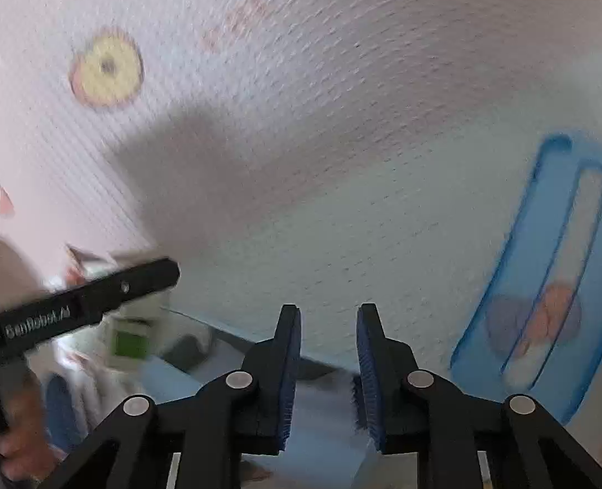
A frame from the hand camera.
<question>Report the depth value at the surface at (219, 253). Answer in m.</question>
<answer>0.279 m</answer>
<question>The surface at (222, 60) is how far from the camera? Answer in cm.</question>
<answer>19.3 cm</answer>
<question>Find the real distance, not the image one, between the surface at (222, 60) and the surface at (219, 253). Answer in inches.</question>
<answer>6.0 in</answer>
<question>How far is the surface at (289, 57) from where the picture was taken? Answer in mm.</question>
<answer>185 mm</answer>
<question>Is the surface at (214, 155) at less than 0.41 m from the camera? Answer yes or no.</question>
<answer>Yes</answer>
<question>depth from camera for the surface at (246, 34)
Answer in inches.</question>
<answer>7.0 in</answer>
